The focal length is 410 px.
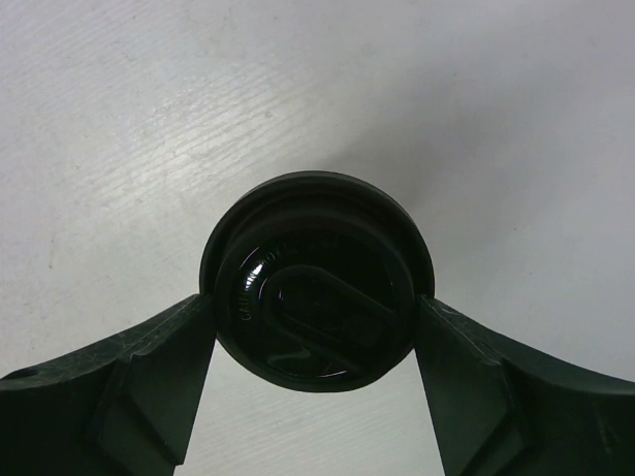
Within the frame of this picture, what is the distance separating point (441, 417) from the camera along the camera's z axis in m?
0.117

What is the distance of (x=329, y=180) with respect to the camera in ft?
0.461

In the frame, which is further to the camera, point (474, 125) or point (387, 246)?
point (474, 125)

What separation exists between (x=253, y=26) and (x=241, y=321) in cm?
15.8

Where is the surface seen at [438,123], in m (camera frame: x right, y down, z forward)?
(0.068, -0.064, 0.227)

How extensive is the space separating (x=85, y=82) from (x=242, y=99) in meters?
0.088

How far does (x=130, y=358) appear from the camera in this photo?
83 millimetres

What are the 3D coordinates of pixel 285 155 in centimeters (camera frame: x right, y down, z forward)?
(-1.8, -4.7, 23.3)

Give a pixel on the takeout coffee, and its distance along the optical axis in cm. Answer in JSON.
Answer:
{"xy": [314, 257], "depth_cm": 13.8}

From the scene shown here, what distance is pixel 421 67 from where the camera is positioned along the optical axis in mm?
218

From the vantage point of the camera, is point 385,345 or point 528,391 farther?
point 385,345

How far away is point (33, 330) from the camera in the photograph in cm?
26.7

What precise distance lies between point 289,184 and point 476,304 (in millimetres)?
171

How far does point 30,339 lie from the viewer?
26.9 cm

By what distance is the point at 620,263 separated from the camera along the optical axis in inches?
9.80

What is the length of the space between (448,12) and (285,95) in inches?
3.78

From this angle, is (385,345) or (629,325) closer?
(385,345)

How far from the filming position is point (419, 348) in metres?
0.141
